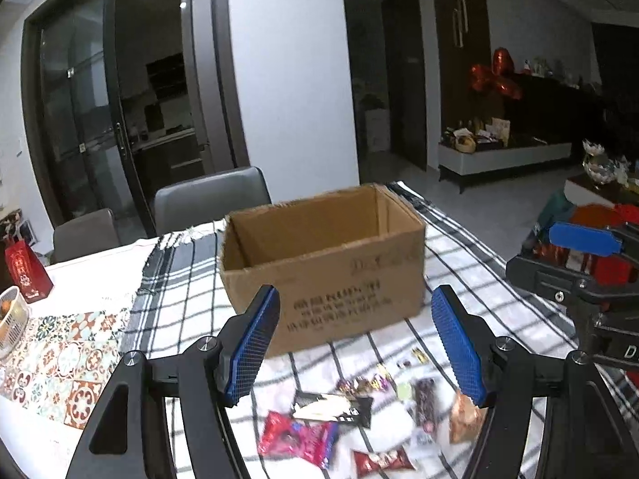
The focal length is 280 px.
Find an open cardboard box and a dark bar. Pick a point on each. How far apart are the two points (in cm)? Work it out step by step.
Open cardboard box: at (323, 263), depth ≈ 27.6 cm
Dark bar: at (425, 405), depth ≈ 23.9 cm
Gap in the image plane ≈ 18.7 cm
Depth gap = 27.6 - 23.9 = 3.7 cm
Total distance = sqrt(gap in the image plane^2 + depth gap^2) = sqrt(18.7^2 + 3.7^2) = 19.1 cm
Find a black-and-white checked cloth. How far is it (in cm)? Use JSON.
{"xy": [454, 254], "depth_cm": 48.9}
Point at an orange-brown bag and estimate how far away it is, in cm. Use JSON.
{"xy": [465, 416], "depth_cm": 20.8}
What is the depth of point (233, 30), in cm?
103.9
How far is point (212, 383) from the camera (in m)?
0.063
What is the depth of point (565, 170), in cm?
279.7
